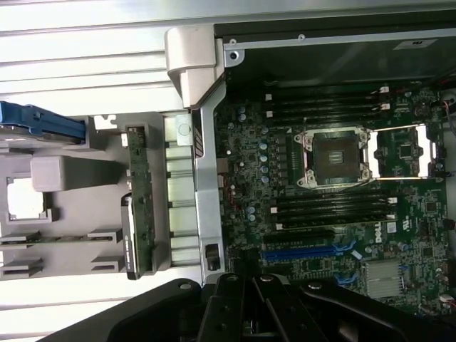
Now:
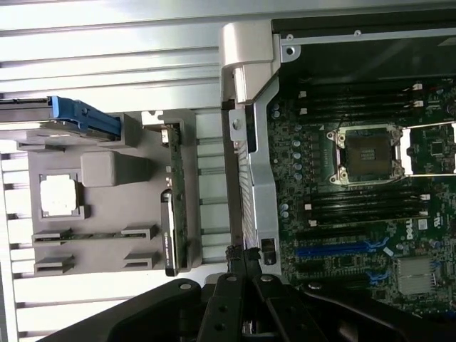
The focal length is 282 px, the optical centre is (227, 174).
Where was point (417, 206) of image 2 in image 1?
[385, 209]
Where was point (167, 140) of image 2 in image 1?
[126, 144]
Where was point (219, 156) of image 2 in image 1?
[187, 159]
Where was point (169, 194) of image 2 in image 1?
[130, 198]
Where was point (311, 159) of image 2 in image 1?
[278, 162]
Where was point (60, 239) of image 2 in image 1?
[27, 242]
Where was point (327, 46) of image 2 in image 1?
[273, 50]
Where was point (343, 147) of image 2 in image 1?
[310, 150]
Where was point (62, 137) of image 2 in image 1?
[20, 140]
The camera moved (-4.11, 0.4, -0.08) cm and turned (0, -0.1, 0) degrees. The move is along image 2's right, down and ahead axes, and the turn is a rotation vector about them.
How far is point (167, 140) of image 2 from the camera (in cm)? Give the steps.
In image 1: (126, 144)
Lens distortion: small
Without the rotation = (126, 144) rotated by (0, 0.1, 0) degrees = (127, 144)
Disparity in x = 127 - 167 = -40 px
Pixels from centre = 127 - 227 = -100 px
Depth = (focal length · move right - pixels from centre · move ahead) / disparity = (282 · (-4.11) - (-100) · (-0.08)) / (-40) = (-1159.02 - 8) / (-40) = -1167.02 / (-40) = 29.2 cm
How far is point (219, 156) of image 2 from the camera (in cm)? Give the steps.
In image 1: (187, 159)
Lens distortion: small
Without the rotation = (187, 159) rotated by (0, 0.1, 0) degrees = (188, 159)
Disparity in x = 188 - 219 = -31 px
Pixels from centre = 188 - 227 = -39 px
Depth = (focal length · move right - pixels from centre · move ahead) / disparity = (282 · (-4.11) - (-39) · (-0.08)) / (-31) = (-1159.02 - 3.12) / (-31) = -1162.14 / (-31) = 37.5 cm
